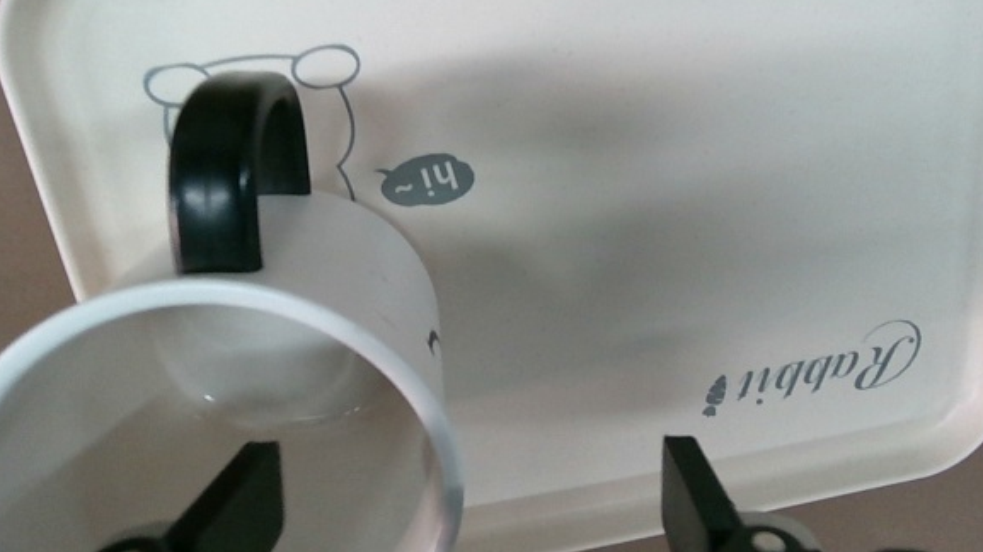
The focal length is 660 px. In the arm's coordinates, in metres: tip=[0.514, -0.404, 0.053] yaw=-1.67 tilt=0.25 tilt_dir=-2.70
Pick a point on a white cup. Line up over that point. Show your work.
White cup: pixel (324, 302)
Spot straight below the gripper: (461, 342)
Error right in the picture ≈ -0.028 m
Error up in the picture ≈ 0.055 m
Picture right, in the arm's axes = (cos(yaw), sin(yaw)) = (cos(-1.67), sin(-1.67)) = (-0.099, -0.995)
Picture up, in the arm's axes = (-sin(yaw), cos(yaw)) = (0.995, -0.099)
Move = error right × picture right + error up × picture up = -0.028 × (-0.099, -0.995) + 0.055 × (0.995, -0.099) = (0.057, 0.022) m
Target = tip + move = (0.514, -0.404) + (0.057, 0.022) = (0.571, -0.382) m
Distance to move = √(0.057² + 0.022²) = 0.061 m
Lined up before the move (within 0.02 m)? 0.061 ≥ 0.02, so no
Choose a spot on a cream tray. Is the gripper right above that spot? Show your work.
Cream tray: pixel (684, 45)
Spot straight below the gripper: (461, 342)
Error right in the picture ≈ 0.073 m
Error up in the picture ≈ 0.093 m
Picture right, in the arm's axes = (cos(yaw), sin(yaw)) = (cos(-1.67), sin(-1.67)) = (-0.099, -0.995)
Picture up, in the arm's axes = (-sin(yaw), cos(yaw)) = (0.995, -0.099)
Move = error right × picture right + error up × picture up = 0.073 × (-0.099, -0.995) + 0.093 × (0.995, -0.099) = (0.085, -0.082) m
Target = tip + move = (0.514, -0.404) + (0.085, -0.082) = (0.599, -0.486) m
Distance to move = √(0.085² + (-0.082)²) = 0.118 m
Lined up (within 0.02 m)? 0.118 ≥ 0.02, so no
